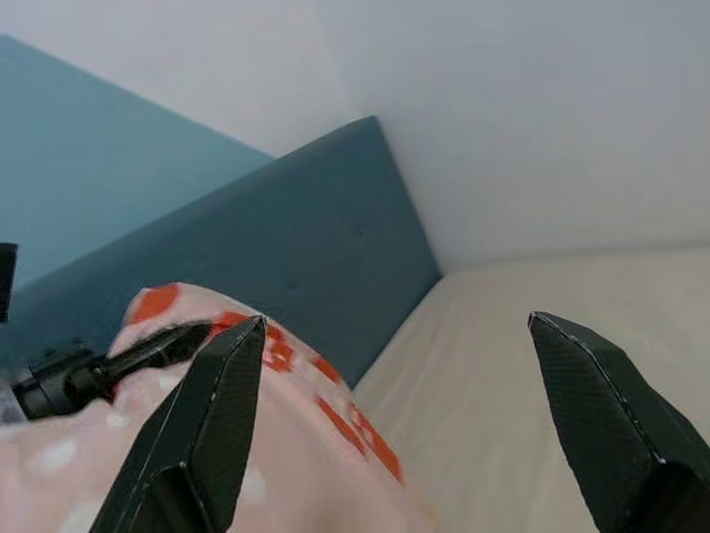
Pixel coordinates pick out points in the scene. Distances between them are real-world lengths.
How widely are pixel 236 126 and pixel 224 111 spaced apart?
3.8cm

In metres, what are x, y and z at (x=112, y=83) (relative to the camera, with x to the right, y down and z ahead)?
(-0.407, -0.295, 0.746)

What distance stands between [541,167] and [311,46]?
1.817 feet

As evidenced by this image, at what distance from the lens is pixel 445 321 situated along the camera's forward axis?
1.02 meters

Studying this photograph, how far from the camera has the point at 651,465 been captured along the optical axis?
0.07 m

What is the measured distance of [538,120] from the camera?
2.685 feet

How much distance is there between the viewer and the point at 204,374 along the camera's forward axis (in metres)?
0.09

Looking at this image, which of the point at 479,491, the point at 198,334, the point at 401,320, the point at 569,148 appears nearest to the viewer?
the point at 198,334

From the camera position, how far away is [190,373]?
0.09 metres

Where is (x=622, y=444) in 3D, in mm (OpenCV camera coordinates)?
(45, 31, 75)

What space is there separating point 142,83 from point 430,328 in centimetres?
75.6

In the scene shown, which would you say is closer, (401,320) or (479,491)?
(479,491)

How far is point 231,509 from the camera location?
8.4cm

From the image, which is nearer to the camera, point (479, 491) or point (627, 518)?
point (627, 518)

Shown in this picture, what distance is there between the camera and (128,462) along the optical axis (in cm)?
7.0

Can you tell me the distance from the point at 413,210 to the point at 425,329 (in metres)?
0.28

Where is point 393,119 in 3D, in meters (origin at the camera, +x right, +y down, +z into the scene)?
(0.079, -0.299, 0.949)

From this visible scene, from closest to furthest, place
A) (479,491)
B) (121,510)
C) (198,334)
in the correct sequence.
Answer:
1. (121,510)
2. (198,334)
3. (479,491)

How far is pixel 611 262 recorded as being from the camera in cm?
86.3

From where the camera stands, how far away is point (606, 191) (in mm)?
819

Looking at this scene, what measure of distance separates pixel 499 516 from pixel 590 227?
55.8 centimetres

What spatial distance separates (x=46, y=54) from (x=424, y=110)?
650mm
